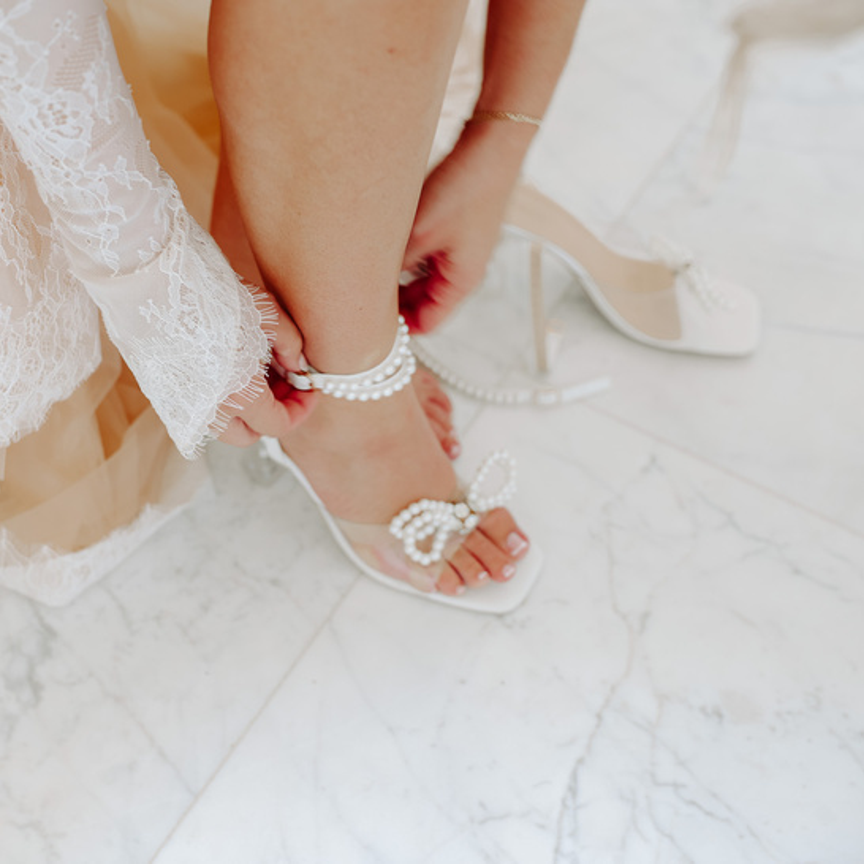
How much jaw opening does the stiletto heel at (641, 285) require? 74 mm
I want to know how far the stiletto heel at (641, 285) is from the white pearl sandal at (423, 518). 270 mm
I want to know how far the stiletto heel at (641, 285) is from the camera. 826 mm
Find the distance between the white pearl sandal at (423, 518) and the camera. 716 mm
